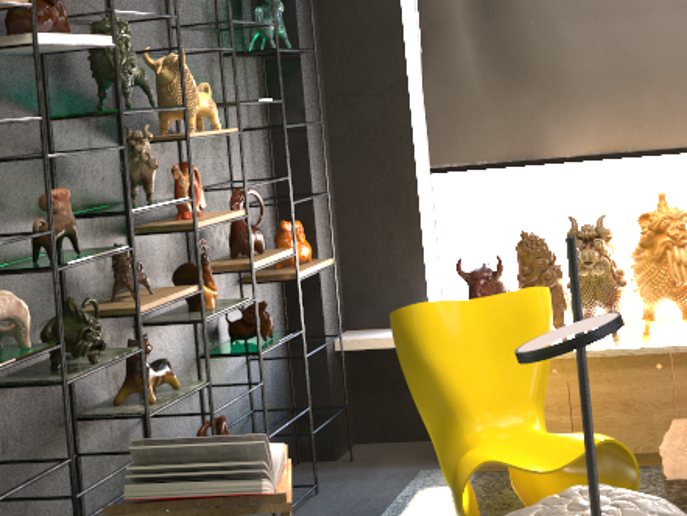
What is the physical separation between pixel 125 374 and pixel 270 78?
2.12 meters

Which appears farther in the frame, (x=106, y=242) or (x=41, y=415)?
(x=106, y=242)

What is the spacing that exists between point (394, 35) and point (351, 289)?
1277mm

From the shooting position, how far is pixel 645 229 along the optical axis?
5778 millimetres

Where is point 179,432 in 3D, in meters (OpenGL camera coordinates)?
(-0.63, -0.66, -5.61)

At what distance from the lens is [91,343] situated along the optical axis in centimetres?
437

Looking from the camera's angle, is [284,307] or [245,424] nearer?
[245,424]

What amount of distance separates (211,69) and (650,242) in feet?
6.67

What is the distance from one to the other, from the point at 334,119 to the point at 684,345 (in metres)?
2.10

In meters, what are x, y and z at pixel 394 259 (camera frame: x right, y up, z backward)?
(0.26, -0.01, -6.86)

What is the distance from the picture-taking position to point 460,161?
670 centimetres

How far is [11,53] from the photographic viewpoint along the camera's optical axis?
4.53m

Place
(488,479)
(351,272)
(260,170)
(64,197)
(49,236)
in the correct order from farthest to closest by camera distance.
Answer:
1. (351,272)
2. (260,170)
3. (488,479)
4. (64,197)
5. (49,236)

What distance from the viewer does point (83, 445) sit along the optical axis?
4913 mm

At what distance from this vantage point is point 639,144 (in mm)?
6415

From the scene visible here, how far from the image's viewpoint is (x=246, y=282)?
20.5ft

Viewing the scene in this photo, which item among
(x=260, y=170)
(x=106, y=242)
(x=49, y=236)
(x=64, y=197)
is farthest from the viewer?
(x=260, y=170)

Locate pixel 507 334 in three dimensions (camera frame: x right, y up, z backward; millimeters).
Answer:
(641, -297, -5450)

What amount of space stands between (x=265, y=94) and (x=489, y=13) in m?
1.14

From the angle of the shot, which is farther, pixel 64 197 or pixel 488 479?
pixel 488 479

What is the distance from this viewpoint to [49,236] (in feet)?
13.8

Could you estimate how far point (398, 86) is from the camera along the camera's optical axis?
6740mm

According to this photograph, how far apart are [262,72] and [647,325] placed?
2.16m
